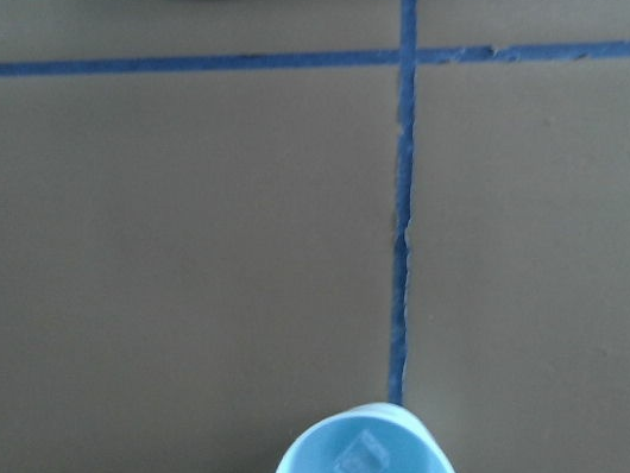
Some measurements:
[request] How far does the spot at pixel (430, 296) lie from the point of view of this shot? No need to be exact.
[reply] roughly 31cm
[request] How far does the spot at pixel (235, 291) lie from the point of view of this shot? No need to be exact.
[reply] roughly 34cm
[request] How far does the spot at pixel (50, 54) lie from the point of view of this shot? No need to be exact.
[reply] roughly 38cm
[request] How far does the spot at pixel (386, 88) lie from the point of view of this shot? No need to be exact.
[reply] roughly 33cm
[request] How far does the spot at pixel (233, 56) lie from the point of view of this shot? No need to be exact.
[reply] roughly 35cm
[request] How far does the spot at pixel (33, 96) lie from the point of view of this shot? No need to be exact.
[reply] roughly 38cm
